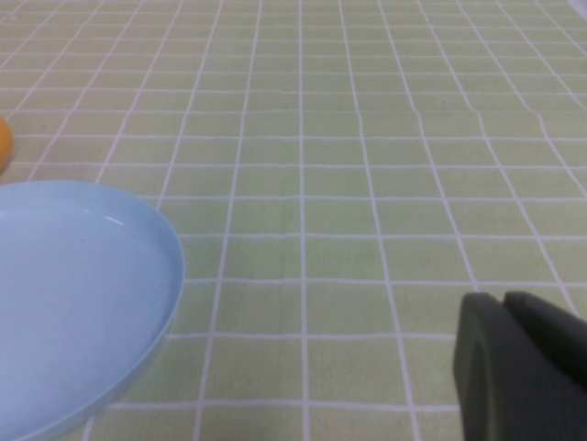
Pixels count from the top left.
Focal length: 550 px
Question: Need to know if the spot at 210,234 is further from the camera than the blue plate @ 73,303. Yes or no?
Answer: Yes

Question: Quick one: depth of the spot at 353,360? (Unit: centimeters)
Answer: 26.8 centimeters

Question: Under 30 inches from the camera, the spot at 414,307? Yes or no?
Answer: Yes

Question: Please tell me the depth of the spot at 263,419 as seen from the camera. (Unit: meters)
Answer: 0.243 meters

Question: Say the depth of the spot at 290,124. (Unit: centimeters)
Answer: 43.5 centimeters

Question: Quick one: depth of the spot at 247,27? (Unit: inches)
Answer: 22.9 inches

